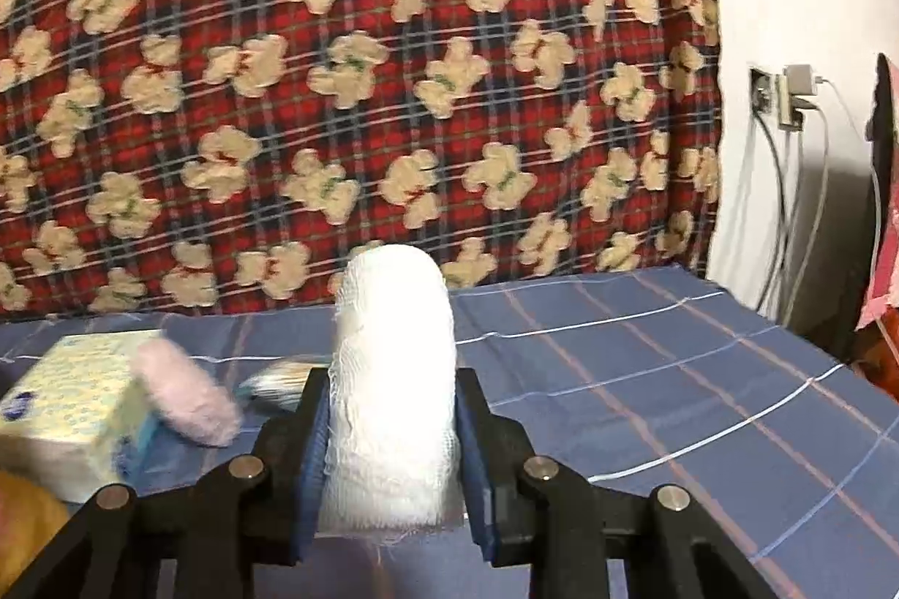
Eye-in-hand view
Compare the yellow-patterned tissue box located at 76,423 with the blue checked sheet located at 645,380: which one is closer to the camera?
The yellow-patterned tissue box, by the look of it.
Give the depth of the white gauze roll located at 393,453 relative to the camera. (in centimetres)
Roughly 9.5 cm from the viewpoint.
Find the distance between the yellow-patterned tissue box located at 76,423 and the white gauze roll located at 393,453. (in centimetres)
Around 18.9 cm, point to point.
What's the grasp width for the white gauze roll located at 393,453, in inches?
Around 1.2 in across.
